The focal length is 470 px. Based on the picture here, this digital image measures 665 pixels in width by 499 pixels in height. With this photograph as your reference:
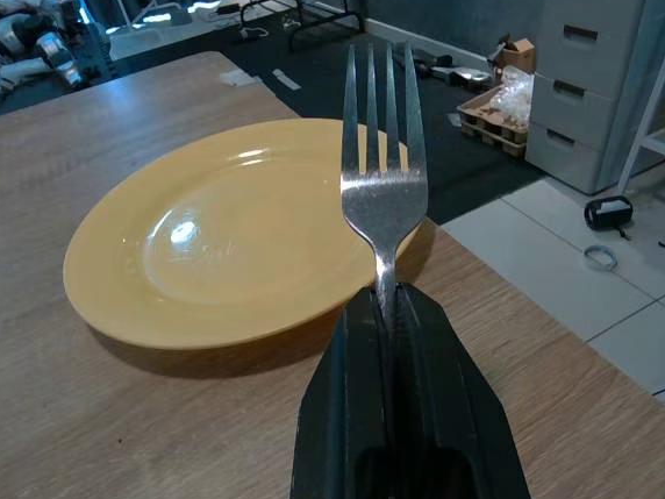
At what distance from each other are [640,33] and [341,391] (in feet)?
4.28

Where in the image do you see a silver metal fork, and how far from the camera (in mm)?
(383, 176), 135 mm

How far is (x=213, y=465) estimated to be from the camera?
0.18 m

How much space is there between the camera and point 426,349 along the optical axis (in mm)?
80

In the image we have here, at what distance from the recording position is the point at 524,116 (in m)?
1.55

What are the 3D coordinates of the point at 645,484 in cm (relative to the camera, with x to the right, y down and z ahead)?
(9.6, 7.2, 14.8)

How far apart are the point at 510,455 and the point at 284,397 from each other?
135mm

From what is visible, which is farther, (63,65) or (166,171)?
(63,65)

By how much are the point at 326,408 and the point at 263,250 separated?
0.632 feet

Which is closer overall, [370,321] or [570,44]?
[370,321]

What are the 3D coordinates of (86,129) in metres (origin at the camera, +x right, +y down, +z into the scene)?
(-0.248, -0.121, 0.476)

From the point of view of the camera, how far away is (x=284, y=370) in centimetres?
20.3

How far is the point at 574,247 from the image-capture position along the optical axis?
1.23 meters

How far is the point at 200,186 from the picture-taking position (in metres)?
0.33

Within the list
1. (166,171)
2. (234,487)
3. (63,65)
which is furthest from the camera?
(63,65)

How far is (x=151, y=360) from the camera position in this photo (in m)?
0.22

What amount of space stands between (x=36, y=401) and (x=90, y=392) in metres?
0.03

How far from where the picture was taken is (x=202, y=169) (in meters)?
0.34
